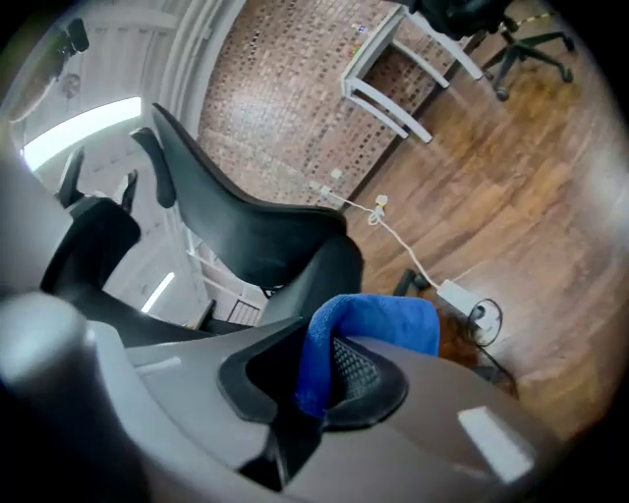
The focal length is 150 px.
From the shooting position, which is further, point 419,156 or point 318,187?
point 318,187

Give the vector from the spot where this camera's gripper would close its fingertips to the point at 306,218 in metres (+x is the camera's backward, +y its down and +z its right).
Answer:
(-0.129, -0.099, -0.008)

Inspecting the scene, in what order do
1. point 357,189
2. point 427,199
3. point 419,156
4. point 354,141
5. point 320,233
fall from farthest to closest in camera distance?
1. point 357,189
2. point 354,141
3. point 419,156
4. point 427,199
5. point 320,233

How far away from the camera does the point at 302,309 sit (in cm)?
16.2

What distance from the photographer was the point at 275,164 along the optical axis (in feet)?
5.352

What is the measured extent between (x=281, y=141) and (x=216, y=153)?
0.971m

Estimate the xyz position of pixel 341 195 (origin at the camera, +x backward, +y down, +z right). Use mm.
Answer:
(-1744, -638, 319)

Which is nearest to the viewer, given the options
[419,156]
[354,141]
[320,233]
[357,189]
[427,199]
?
[320,233]

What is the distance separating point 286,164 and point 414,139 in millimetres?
1355

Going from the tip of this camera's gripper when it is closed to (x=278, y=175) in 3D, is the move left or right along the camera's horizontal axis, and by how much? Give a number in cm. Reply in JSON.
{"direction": "left", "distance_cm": 44.9}

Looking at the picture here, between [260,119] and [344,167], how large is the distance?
1.097 meters

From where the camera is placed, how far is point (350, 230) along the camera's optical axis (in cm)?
140.8

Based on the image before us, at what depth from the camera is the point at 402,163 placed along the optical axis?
102.9cm

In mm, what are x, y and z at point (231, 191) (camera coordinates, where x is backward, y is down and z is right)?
(-219, -93, -139)

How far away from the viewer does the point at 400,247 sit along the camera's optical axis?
690 millimetres

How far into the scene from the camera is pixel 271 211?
0.231m

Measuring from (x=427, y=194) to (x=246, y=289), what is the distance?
113.26 inches

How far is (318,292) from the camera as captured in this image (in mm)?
173

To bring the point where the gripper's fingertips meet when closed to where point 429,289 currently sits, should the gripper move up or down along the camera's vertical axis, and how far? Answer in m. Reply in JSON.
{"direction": "down", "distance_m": 0.096}

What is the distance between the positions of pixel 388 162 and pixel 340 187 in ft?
1.982

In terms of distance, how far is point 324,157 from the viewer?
4.907 feet

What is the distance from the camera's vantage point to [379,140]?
1.266 m

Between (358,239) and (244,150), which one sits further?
(244,150)

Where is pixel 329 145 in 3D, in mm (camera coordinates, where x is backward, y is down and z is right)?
(-1406, -1083, 153)

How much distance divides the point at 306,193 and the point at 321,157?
47.6 cm

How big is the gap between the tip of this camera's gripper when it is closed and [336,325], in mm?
24

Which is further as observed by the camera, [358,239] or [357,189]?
[357,189]
